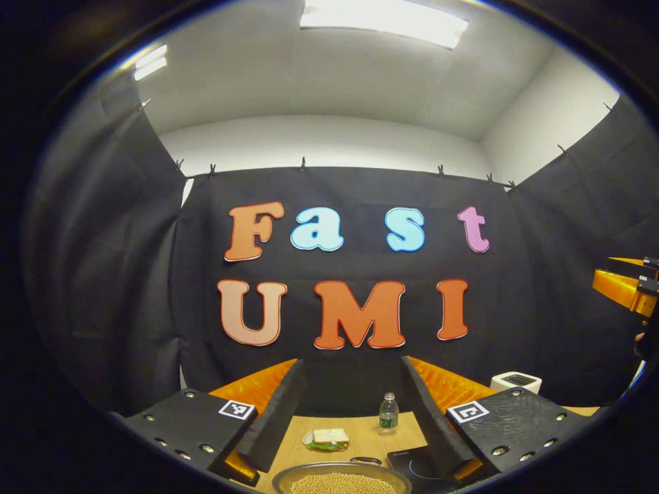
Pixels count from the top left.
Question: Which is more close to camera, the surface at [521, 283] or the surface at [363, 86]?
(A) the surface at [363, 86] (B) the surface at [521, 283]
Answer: B

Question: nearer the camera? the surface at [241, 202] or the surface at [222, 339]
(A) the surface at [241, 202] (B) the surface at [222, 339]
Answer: B

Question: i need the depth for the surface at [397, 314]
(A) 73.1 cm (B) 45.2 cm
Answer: A

